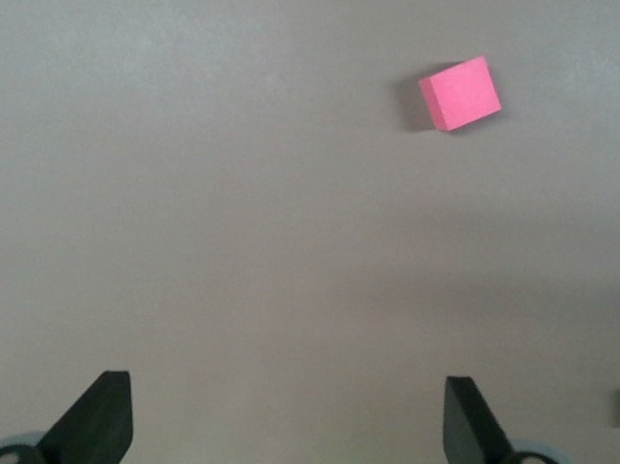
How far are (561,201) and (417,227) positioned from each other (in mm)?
173

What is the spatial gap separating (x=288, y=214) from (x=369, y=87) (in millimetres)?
174

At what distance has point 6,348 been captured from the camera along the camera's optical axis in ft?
2.196

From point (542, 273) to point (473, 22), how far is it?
0.306m

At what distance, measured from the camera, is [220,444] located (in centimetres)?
69.3

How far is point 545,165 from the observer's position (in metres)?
0.610

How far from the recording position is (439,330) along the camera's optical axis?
2.145ft

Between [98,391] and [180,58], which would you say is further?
[180,58]

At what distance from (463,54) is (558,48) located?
0.108 m

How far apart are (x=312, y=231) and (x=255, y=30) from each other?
0.778 ft

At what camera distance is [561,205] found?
619mm

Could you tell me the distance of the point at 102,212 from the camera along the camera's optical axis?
63.0cm

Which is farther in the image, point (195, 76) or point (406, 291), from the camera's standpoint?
point (406, 291)

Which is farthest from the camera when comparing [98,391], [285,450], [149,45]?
[285,450]

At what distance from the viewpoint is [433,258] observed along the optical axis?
635 millimetres

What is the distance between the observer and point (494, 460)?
11.6 cm

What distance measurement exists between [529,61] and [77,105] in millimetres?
516

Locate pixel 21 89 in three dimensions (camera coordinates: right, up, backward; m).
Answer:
(-0.328, 0.162, -0.602)

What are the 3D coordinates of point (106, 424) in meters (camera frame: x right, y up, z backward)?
(-0.051, -0.049, -0.137)

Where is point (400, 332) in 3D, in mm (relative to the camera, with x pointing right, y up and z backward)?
(111, -123, -656)

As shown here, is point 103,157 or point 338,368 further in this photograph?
point 338,368

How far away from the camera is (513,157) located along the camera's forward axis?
0.608 meters

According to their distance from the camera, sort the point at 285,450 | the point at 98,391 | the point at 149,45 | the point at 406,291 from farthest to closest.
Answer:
the point at 285,450, the point at 406,291, the point at 149,45, the point at 98,391
